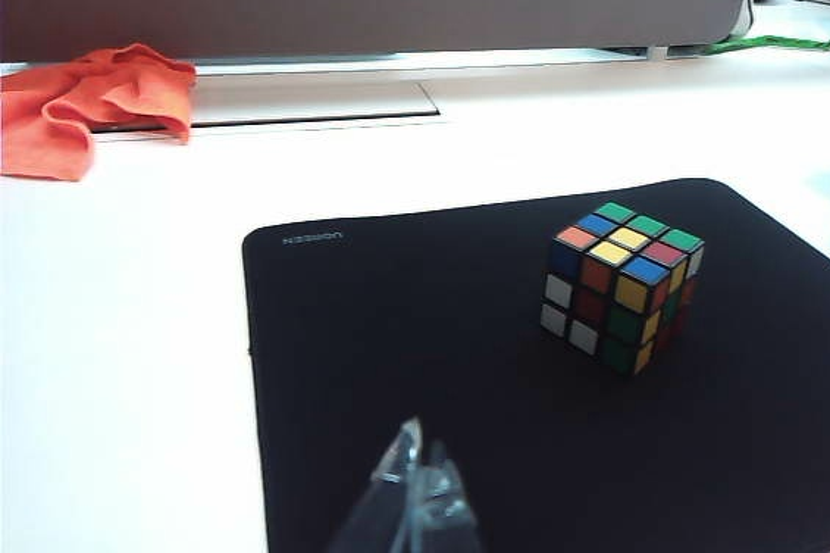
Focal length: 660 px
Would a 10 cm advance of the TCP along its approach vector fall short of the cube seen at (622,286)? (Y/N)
Y
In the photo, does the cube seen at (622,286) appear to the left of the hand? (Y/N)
N
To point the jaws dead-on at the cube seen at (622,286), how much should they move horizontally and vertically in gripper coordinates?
right 7.2 cm; down 10.6 cm
